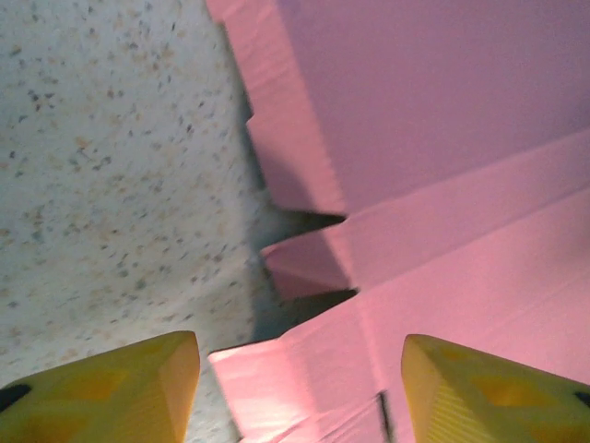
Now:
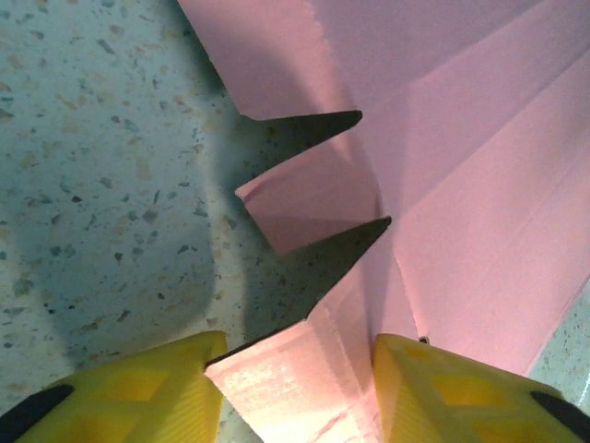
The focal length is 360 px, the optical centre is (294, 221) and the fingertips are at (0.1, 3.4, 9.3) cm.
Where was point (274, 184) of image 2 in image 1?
[286, 250]
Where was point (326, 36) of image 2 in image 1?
[332, 166]
